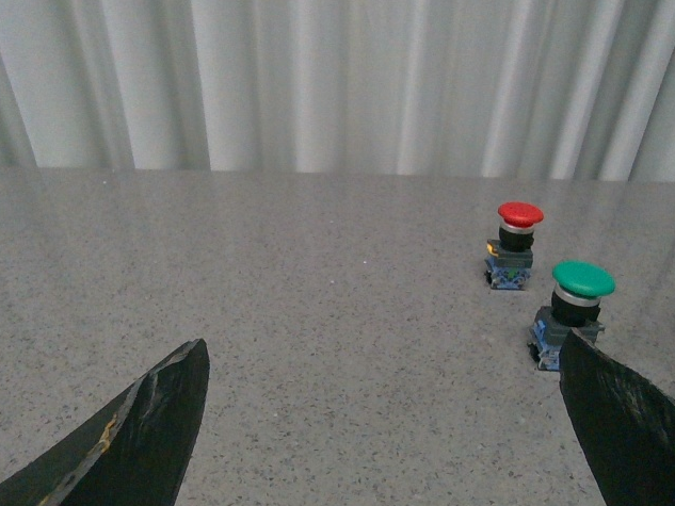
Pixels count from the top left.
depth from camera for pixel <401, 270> 429 mm
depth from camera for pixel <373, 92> 652 mm
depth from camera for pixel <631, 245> 485 mm
